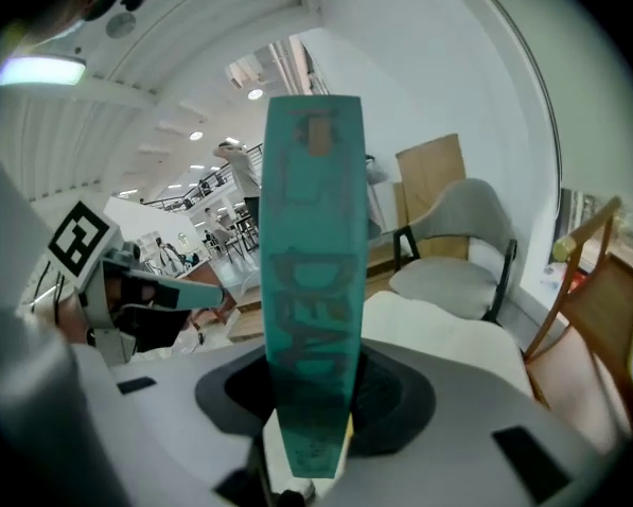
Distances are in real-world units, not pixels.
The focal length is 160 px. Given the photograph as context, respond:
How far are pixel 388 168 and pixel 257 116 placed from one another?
6.807m

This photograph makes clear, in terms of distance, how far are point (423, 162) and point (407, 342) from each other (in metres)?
0.977

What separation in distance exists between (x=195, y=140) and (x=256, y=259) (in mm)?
6420

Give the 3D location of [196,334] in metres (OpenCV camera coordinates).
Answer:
(-1.534, 1.030, 1.628)

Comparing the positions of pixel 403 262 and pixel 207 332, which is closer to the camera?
pixel 403 262

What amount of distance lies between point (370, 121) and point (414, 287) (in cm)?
157.8

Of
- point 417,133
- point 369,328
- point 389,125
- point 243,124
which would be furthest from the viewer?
point 243,124

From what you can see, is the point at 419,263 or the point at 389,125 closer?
the point at 419,263

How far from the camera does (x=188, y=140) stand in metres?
4.698

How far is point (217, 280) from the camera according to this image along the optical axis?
180.6cm

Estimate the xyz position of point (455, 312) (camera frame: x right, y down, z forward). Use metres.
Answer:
(0.456, 0.189, 0.411)

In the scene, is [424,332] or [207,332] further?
[207,332]

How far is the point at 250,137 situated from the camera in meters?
5.614

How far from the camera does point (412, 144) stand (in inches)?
33.68

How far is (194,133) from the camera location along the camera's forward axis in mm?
4564

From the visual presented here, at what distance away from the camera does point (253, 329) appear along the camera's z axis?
128.5cm

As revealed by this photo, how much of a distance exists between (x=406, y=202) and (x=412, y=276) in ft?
2.603

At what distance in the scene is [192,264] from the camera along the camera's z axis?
1551 mm

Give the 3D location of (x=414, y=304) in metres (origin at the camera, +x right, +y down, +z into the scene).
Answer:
(0.356, 0.185, 0.518)

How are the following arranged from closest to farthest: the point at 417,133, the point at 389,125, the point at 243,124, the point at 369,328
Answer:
the point at 369,328, the point at 417,133, the point at 389,125, the point at 243,124

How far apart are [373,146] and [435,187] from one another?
3.433 feet

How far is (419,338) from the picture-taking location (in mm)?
464

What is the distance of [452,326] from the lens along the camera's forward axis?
37.0cm
